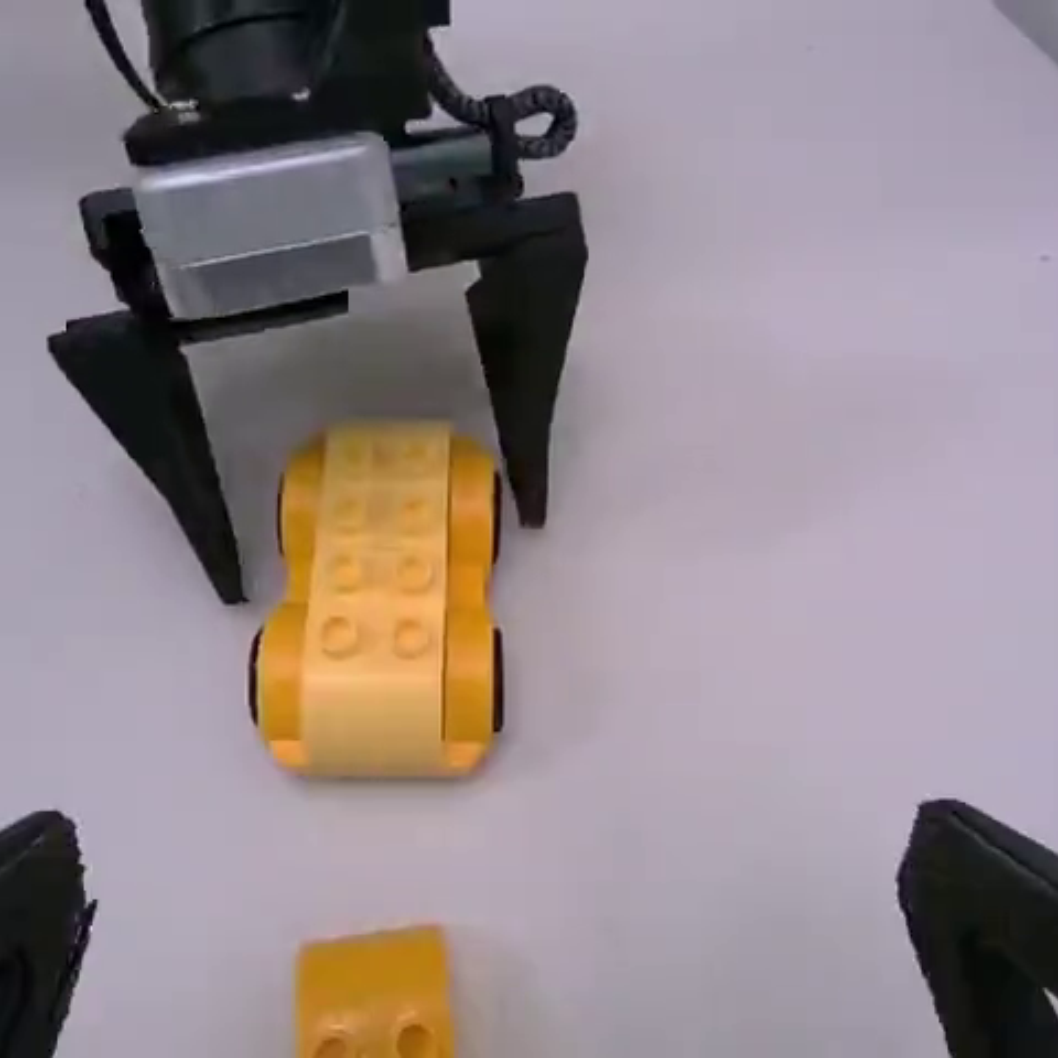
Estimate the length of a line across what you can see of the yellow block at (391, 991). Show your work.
True size ≈ 3.2 cm
Edges: (296, 991), (450, 991)
Apparent size = 450 − 296 = 154 px
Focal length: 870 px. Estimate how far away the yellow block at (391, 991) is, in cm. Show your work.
Depth = focal length × true size ÷ apparent size = 870 × 3.2 ÷ 154 = 18.1 cm
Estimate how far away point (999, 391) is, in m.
0.295
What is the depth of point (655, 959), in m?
0.203
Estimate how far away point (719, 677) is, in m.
0.238
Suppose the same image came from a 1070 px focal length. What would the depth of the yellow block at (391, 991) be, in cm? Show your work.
Depth = focal length × true size ÷ apparent size = 1070 × 3.2 ÷ 154 = 22.2 cm
